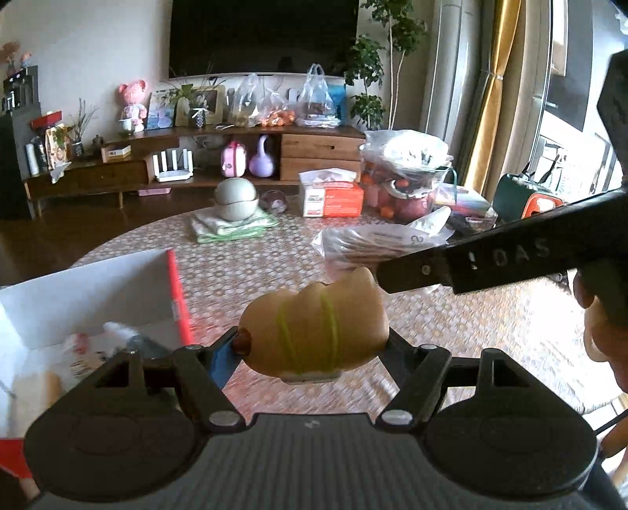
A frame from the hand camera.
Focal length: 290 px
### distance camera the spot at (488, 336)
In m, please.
Around 0.379 meters

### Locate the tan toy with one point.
(314, 330)

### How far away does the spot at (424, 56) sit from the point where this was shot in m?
Around 1.471 meters

